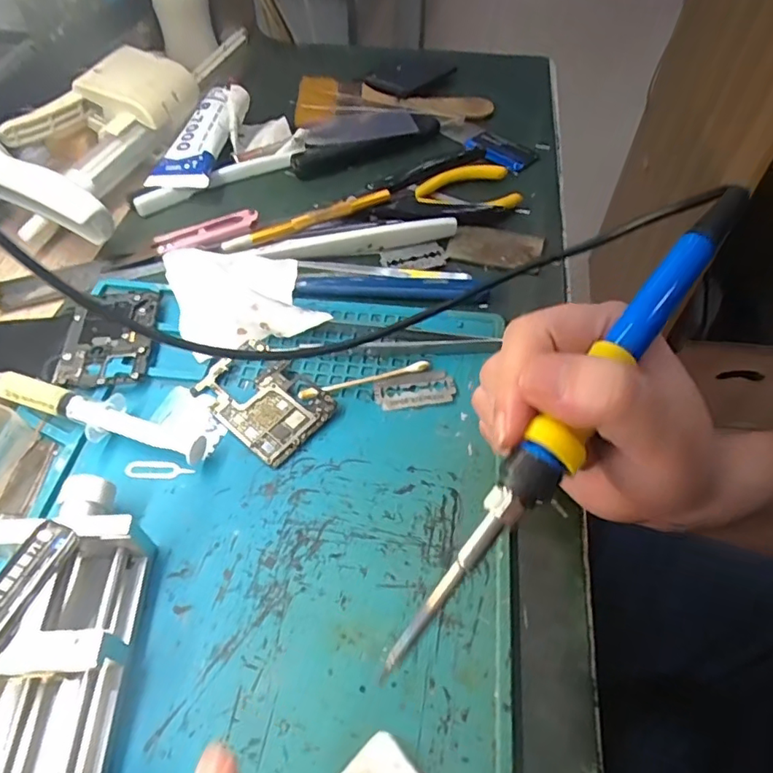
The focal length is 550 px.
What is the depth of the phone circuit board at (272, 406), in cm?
28.4
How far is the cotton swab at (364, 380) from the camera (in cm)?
29.1
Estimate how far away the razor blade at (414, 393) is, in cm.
28.9
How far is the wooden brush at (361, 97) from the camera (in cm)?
47.0
